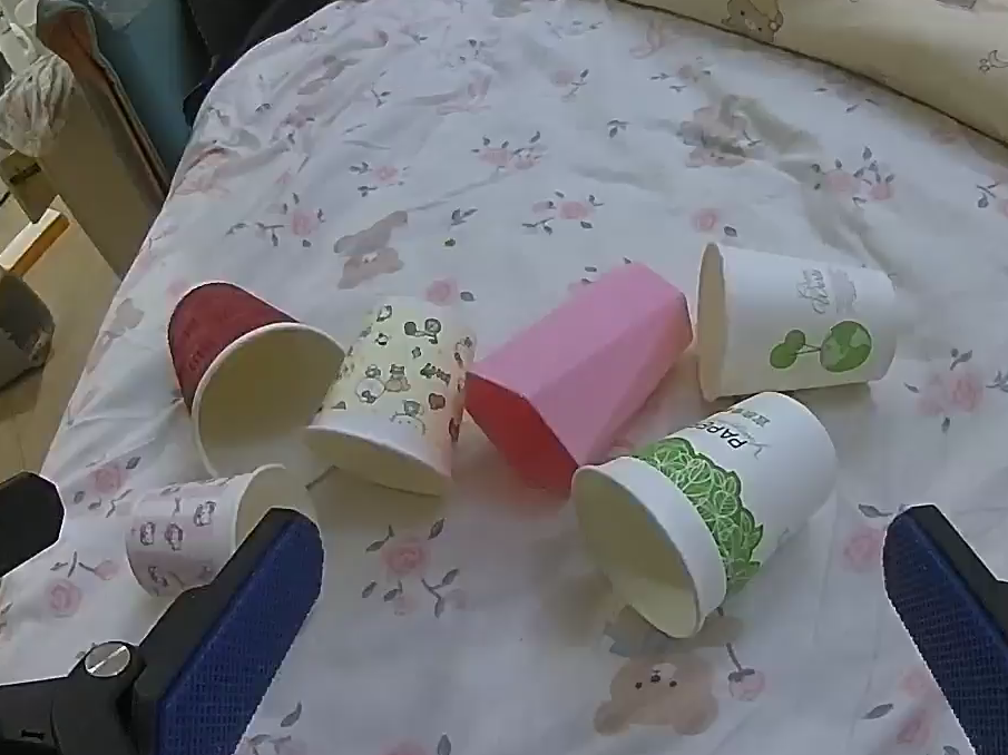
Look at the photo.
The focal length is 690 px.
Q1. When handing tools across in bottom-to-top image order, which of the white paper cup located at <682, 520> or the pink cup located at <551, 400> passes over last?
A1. the pink cup

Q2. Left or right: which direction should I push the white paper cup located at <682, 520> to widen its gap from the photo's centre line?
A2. right

